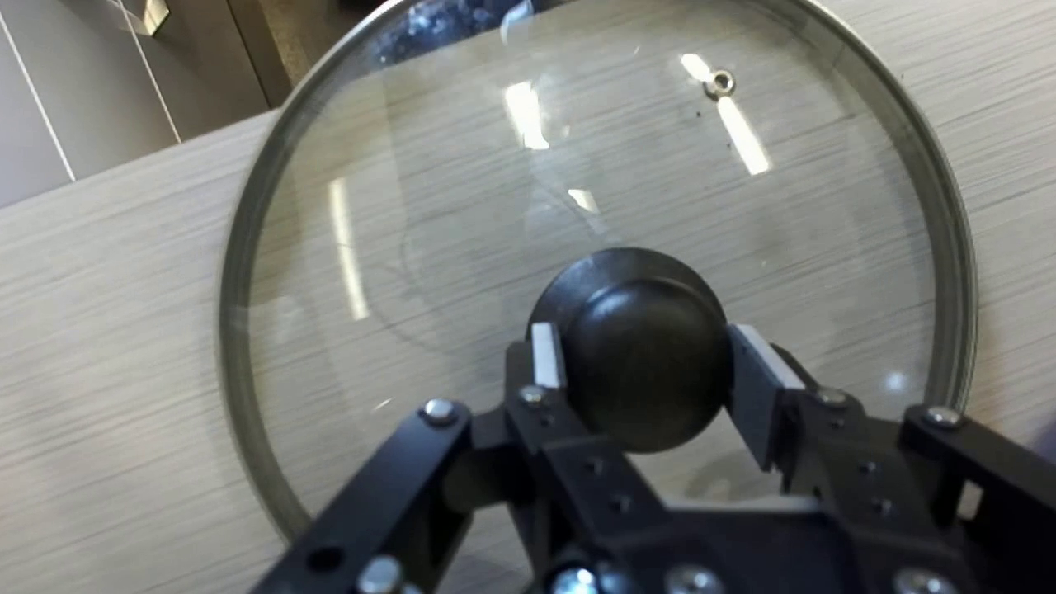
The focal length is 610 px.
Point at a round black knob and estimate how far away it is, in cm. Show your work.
Pixel: (647, 388)
Opposite edges: (593, 253), (690, 439)
Span in the image = √((690 − 593)² + (439 − 253)²) = 210 px
Real span ≈ 5.6 cm
Distance from the camera = focal length × real span ÷ span in the image = 610 × 5.6 ÷ 210 = 16.3 cm
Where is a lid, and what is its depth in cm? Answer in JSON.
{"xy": [487, 248], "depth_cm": 21.0}
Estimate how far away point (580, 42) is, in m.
0.205
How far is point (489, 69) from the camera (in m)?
0.204
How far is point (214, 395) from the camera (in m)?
0.216
